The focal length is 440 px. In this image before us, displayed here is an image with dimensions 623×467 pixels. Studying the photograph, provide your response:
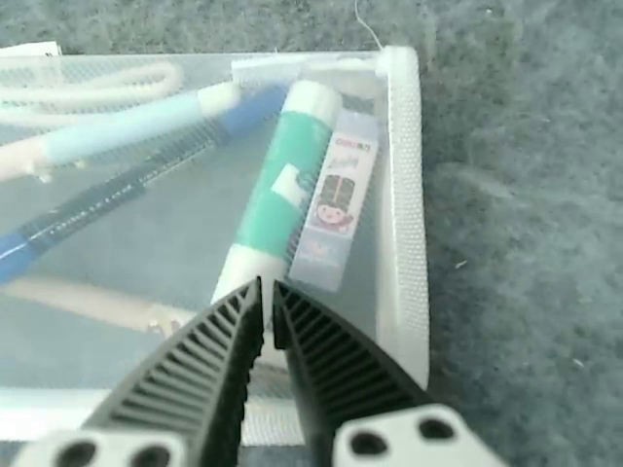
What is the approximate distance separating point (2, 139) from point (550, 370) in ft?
0.698

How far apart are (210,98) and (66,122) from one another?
5.6 centimetres

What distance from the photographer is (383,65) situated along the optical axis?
16.3 cm

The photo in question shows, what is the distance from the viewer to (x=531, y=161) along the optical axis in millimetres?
159

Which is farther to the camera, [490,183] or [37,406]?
[490,183]

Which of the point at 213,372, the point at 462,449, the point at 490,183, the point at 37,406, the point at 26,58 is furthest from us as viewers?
the point at 26,58

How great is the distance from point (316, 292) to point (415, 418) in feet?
0.227

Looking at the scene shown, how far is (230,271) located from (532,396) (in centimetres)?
10.5

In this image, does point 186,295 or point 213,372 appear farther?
point 186,295

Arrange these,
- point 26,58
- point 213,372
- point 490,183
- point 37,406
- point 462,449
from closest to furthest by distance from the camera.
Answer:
1. point 462,449
2. point 213,372
3. point 37,406
4. point 490,183
5. point 26,58

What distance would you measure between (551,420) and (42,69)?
0.226m

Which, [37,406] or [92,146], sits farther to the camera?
[92,146]

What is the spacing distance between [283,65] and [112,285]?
0.102 metres

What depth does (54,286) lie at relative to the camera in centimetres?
15.4

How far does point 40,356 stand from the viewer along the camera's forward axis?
0.505ft

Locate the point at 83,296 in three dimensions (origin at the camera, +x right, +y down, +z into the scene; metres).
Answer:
(-0.079, 0.021, 0.153)

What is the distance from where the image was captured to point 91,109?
6.64 inches

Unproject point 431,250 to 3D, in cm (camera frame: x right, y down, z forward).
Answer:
(4.2, 0.5, 15.4)

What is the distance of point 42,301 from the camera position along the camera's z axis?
154mm

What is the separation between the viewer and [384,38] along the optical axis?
17.0 cm

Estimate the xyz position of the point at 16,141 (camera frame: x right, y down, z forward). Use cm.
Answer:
(-11.2, -3.6, 16.8)

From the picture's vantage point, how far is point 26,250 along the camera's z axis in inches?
5.98

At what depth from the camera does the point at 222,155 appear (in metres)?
0.159
